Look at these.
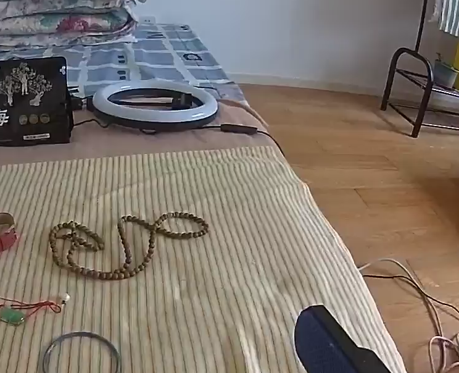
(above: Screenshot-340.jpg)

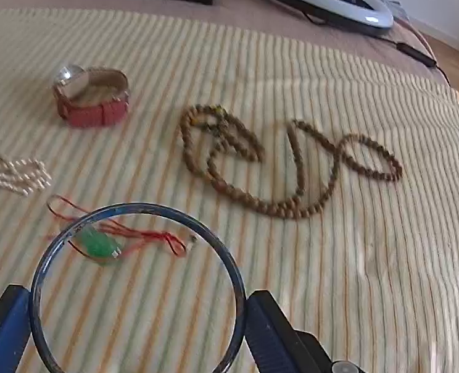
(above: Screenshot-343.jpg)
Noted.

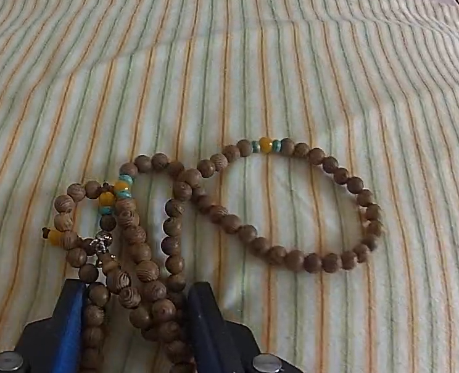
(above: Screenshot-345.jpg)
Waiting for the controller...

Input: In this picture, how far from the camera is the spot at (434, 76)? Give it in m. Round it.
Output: 0.2 m
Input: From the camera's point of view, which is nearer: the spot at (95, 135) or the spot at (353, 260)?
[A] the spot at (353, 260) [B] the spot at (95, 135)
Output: [A]
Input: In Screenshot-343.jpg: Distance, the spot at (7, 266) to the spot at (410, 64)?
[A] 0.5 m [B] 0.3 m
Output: [A]
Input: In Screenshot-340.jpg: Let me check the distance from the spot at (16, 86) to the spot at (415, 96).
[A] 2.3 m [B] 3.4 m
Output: [A]
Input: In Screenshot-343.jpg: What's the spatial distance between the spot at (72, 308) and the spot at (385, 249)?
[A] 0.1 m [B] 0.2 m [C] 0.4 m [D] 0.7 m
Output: [B]
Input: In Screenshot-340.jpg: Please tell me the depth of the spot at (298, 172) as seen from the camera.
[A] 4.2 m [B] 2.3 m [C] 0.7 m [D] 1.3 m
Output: [D]
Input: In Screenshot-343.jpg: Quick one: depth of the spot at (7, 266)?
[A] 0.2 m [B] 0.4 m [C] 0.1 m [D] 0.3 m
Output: [A]
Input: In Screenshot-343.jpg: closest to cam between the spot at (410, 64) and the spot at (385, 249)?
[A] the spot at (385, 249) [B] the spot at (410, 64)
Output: [A]
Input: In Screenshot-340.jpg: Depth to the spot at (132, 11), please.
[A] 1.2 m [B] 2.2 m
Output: [A]
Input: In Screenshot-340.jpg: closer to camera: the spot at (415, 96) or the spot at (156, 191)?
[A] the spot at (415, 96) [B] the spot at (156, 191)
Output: [B]
